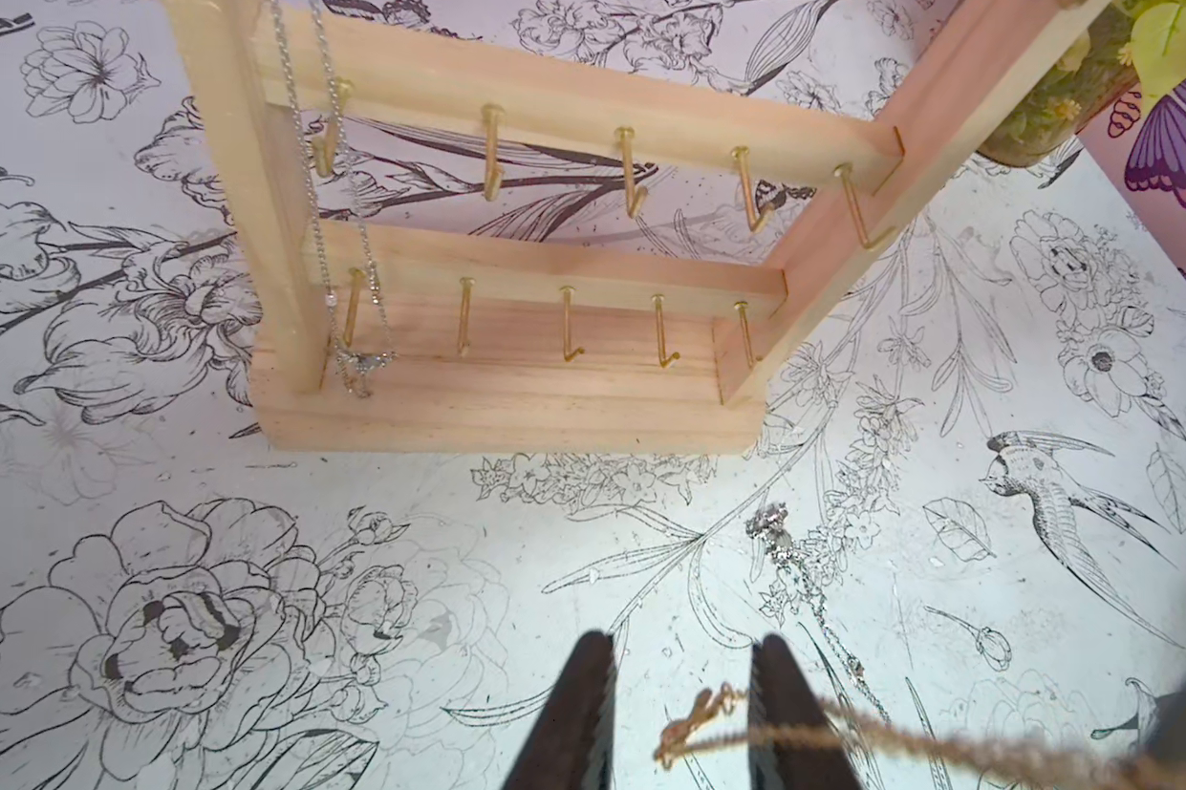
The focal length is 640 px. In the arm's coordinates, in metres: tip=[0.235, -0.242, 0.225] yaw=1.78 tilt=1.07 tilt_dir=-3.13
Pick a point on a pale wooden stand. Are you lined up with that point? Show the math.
Pale wooden stand: at (503, 397)
Spot straight below the gripper: (511, 720)
Offset right in the image ≈ -0.025 m
Offset up in the image ≈ 0.124 m
Image right, in the arm's axes = (cos(yaw), sin(yaw)) = (cos(1.78), sin(1.78)) = (-0.208, 0.978)
Image up, in the arm's axes = (-sin(yaw), cos(yaw)) = (-0.978, -0.208)
Move = offset right × image right + offset up × image up = -0.025 × (-0.208, 0.978) + 0.124 × (-0.978, -0.208) = (-0.116, -0.050) m
Target = tip + move = (0.235, -0.242) + (-0.116, -0.050) = (0.119, -0.292) m
Length of the move = √((-0.116)² + (-0.050)²) = 0.126 m
Lined up (within 0.02 m)? 0.126 ≥ 0.02, so no
